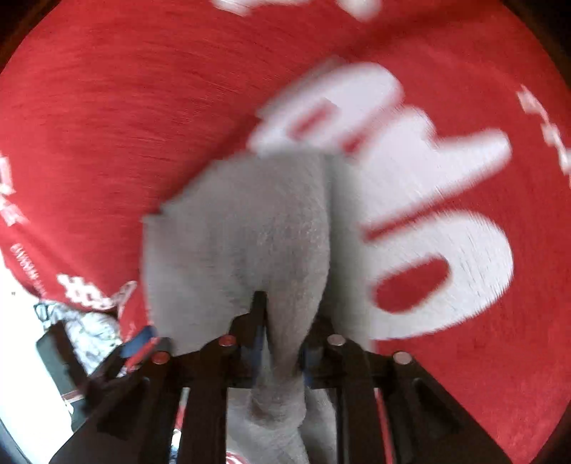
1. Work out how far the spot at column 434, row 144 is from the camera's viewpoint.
around 0.109m
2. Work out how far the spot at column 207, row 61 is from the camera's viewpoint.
around 0.112m
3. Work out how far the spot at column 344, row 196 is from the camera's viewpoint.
around 0.138m
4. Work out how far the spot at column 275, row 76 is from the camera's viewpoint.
around 0.141m
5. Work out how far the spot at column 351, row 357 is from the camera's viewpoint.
around 0.062m
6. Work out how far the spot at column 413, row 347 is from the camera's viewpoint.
around 0.102m
